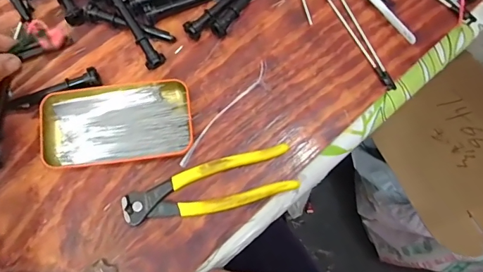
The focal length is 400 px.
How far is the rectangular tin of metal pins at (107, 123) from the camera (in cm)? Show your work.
Edge pixels: (40, 132), (191, 115)
Real size ~ 14.9 cm
Size in the image = sqrt((191 - 40)**2 + (132 - 115)**2) = 152 px
Distance = focal length * real size / size in the image = 400 * 14.9 / 152 = 39.2 cm
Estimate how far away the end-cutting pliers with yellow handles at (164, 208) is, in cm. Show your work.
Edge pixels: (129, 225), (294, 180)
Real size ~ 16.7 cm
Size in the image = sqrt((294 - 129)**2 + (225 - 180)**2) = 171 px
Distance = focal length * real size / size in the image = 400 * 16.7 / 171 = 39.1 cm
